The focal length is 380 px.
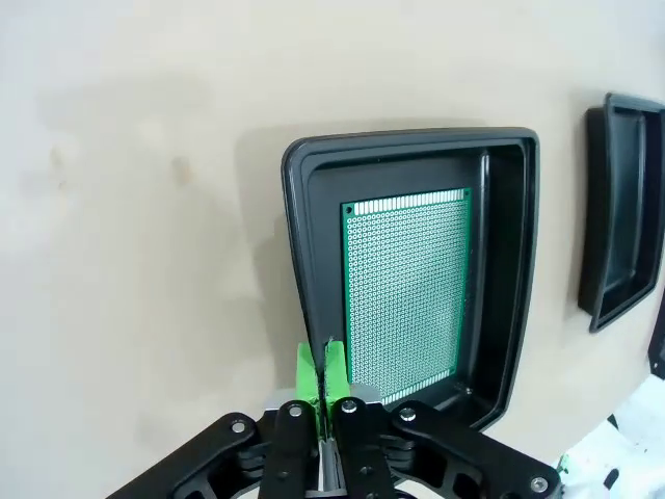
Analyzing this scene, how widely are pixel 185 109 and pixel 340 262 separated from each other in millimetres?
92

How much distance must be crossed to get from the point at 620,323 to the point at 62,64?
0.503 m

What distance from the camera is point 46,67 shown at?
4.36 inches

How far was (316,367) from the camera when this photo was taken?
0.134 meters

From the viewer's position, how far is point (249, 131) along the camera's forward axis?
5.97 inches

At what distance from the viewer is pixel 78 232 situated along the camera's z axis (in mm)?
136

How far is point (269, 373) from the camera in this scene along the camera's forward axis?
187 mm

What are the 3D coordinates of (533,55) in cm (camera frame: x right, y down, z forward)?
(12.8, -12.6, 19.0)

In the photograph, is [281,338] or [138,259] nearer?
[138,259]

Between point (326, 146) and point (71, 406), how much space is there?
181 mm

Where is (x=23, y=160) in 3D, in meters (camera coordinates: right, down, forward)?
(-0.132, -0.040, 0.118)

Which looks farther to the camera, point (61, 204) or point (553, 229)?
point (553, 229)

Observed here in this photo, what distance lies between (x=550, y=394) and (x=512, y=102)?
266mm

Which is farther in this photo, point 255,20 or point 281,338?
point 281,338

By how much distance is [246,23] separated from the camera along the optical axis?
0.449ft

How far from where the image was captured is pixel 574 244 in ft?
0.813

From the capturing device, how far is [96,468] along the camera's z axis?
0.165 meters

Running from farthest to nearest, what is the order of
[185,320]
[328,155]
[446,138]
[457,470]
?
[185,320], [446,138], [328,155], [457,470]

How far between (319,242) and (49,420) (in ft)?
0.581

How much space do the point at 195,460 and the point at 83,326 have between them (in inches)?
4.26

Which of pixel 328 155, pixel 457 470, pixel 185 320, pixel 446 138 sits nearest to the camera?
pixel 457 470

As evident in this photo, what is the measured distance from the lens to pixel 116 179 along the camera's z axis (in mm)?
137

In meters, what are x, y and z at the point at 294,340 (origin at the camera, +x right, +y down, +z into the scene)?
(-0.019, 0.043, 0.186)
